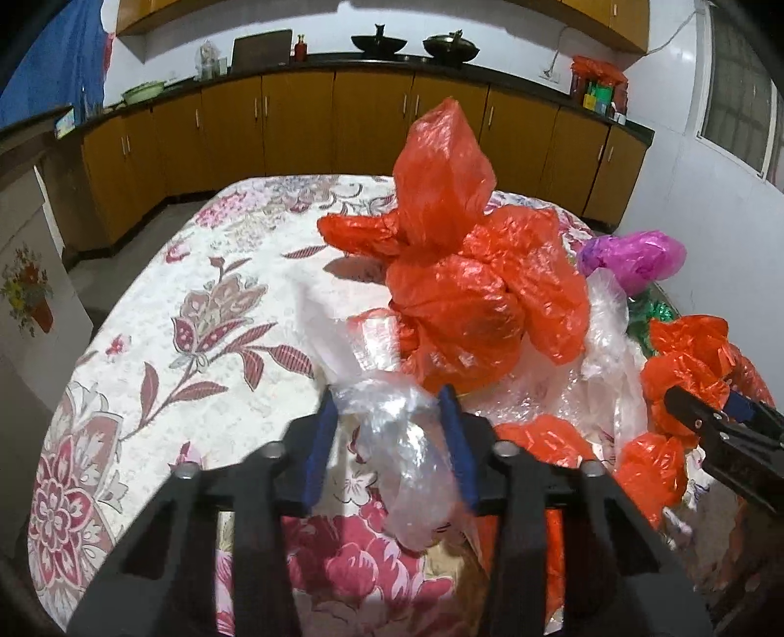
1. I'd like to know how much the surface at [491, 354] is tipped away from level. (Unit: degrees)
56
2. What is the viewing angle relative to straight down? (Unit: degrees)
45
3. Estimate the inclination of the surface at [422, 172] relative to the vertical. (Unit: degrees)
11
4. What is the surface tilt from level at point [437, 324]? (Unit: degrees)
62
